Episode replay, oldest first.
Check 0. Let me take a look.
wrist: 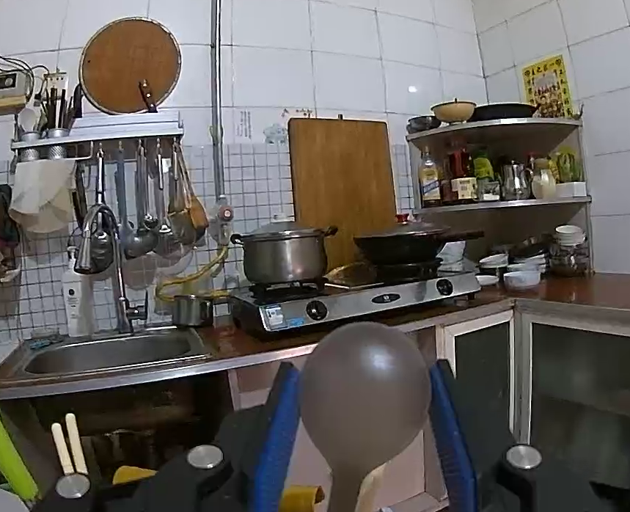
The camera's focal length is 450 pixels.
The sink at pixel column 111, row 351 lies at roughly 111.5cm from the camera.
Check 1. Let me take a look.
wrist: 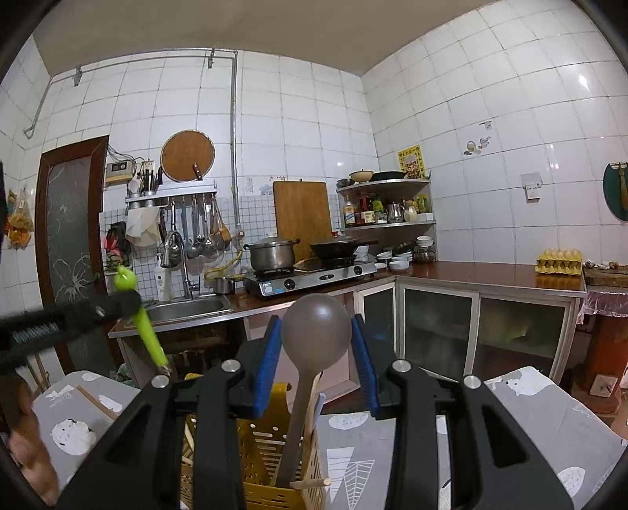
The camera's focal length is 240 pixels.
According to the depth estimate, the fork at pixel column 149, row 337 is 14.4cm from the camera.
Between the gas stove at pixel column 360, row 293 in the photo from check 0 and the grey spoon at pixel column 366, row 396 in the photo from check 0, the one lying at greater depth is the gas stove.
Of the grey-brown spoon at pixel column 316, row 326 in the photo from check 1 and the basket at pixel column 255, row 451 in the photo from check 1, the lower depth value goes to the grey-brown spoon.
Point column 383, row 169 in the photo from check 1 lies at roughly 209.2cm from the camera.
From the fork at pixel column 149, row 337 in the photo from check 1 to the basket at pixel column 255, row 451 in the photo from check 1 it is 15.5cm.
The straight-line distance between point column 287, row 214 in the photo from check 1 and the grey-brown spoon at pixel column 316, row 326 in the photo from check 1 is 159.6cm.
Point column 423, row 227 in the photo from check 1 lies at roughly 178.6cm from the camera.
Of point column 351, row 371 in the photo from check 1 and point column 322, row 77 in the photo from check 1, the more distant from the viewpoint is point column 322, row 77 in the photo from check 1.
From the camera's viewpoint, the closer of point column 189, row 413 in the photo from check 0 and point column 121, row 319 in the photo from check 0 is point column 189, row 413 in the photo from check 0.
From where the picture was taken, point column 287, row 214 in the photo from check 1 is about 166.5cm away.
